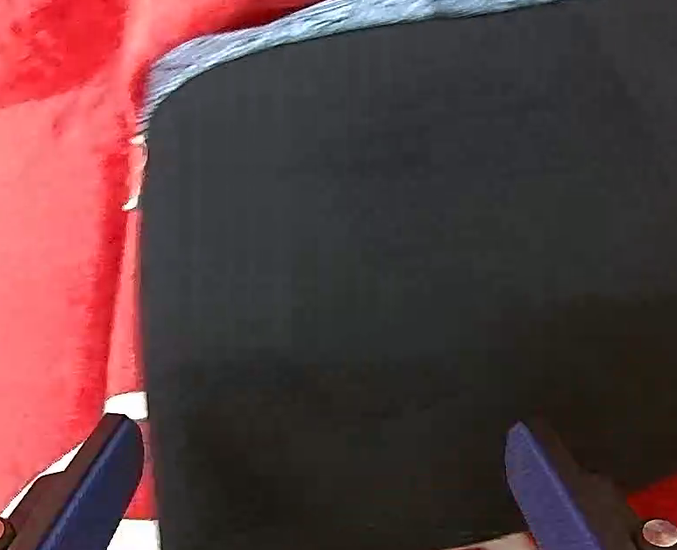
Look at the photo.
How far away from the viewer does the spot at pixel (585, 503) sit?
8.0 centimeters.

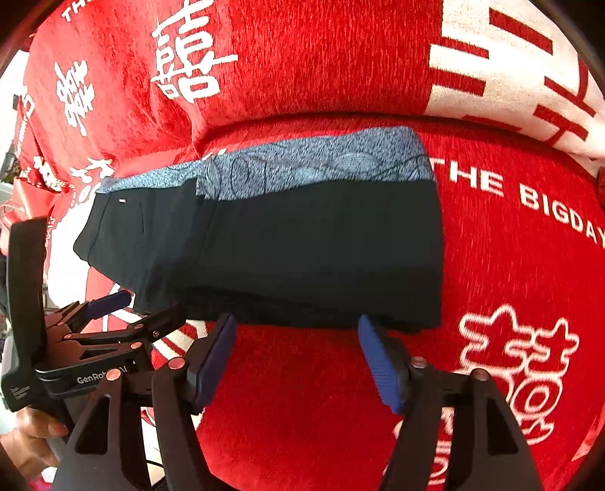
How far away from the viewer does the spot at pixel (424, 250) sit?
14.6 centimeters.

